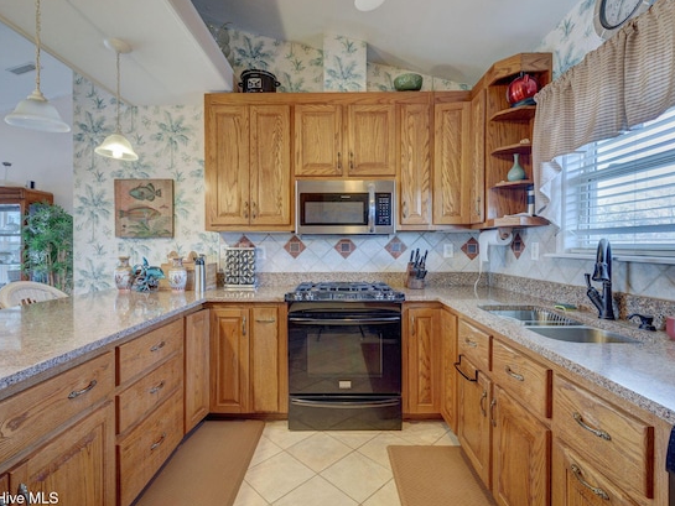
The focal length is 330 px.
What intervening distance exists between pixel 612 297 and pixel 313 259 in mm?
1987

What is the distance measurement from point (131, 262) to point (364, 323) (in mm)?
2162

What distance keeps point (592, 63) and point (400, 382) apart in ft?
6.51

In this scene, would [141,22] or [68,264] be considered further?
[68,264]

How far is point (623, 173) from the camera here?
1558 mm

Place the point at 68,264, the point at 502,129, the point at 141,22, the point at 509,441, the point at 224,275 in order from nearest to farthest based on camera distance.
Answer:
the point at 509,441
the point at 141,22
the point at 502,129
the point at 224,275
the point at 68,264

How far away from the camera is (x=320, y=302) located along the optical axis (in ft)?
7.22

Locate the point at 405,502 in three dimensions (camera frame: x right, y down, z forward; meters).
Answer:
(0.33, 1.19, 1.56)

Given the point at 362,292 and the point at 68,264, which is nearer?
the point at 362,292

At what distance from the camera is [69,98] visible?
15.0 ft

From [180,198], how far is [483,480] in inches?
114

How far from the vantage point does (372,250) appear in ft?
9.26

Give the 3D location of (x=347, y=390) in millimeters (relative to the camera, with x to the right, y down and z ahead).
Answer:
(68, 914, 2190)

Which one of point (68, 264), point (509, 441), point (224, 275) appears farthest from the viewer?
point (68, 264)

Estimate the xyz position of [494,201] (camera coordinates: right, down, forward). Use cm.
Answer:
(109, -36, 229)

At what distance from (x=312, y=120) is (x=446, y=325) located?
1.76m

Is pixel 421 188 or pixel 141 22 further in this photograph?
pixel 421 188

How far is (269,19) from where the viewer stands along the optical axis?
8.44 ft

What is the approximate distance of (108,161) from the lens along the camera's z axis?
2.89m

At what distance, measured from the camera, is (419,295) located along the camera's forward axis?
91.8 inches

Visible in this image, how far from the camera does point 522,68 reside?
6.63ft

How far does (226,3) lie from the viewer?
8.19 ft

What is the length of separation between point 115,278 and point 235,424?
131cm
